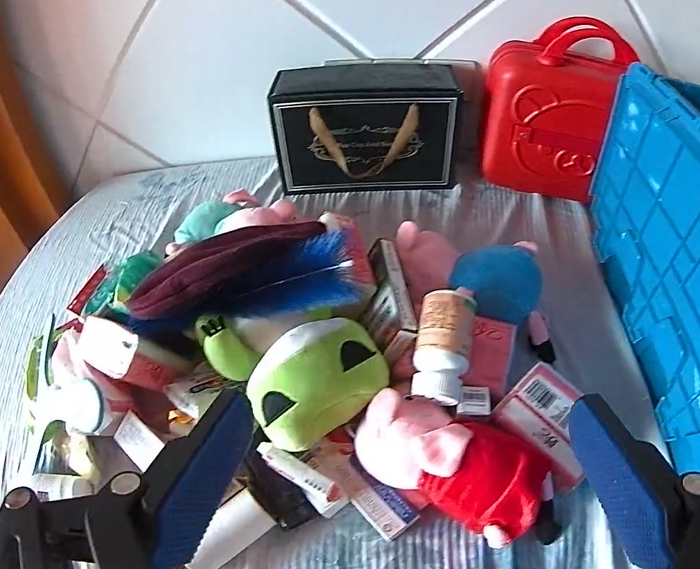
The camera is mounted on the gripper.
- Pixel 339,133 from the red dress at 464,467, distance? Reply in plain English.
- Measured in 3D, the distance from pixel 339,133 to the red dress at 464,467 is 48.8 centimetres.
- Give the pixel coordinates of a black gift box.
- 366,134
- Estimate how far from the lens the green plush at 315,384 is. Reply in plain English.
- Measured from the camera, the green plush at 315,384 is 37.8 centimetres away.
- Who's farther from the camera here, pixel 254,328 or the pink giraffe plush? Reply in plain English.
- The camera can't see the pink giraffe plush from here.
